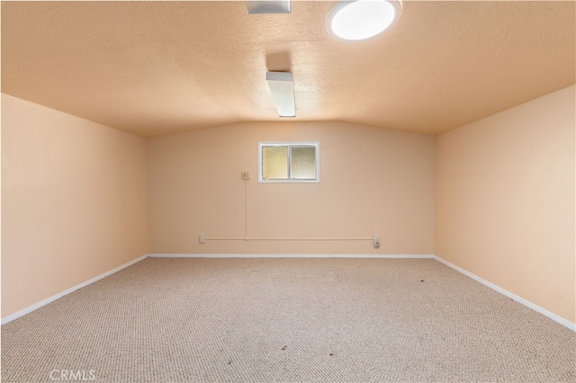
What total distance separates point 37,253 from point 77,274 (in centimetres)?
60

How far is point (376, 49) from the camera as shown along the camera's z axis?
1.75m

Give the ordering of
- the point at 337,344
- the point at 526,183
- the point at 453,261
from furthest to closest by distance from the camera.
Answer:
the point at 453,261 → the point at 526,183 → the point at 337,344

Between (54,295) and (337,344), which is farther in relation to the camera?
(54,295)

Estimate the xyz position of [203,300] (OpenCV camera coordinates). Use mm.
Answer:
(-885, 1150, 2641)

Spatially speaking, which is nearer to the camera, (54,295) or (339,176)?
(54,295)

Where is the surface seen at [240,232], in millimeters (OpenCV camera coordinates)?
(-802, 695, 4262)

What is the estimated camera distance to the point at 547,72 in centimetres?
188

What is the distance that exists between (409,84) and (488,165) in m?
1.61

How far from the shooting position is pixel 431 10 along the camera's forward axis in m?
1.35

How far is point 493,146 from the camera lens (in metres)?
2.92

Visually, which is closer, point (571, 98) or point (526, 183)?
point (571, 98)

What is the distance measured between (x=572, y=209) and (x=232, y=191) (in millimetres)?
3949

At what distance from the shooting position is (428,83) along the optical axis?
2.25 metres

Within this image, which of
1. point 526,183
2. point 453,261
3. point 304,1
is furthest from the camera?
point 453,261

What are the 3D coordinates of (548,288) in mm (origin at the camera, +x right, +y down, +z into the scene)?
(2364, 878, 2279)

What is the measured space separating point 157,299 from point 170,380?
131 centimetres

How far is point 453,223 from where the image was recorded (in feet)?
12.1

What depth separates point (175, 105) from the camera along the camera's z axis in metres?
2.90

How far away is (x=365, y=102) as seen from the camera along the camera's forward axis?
300cm

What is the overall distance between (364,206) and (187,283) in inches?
114

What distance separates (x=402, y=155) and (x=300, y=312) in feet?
10.1

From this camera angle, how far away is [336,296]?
2740 mm
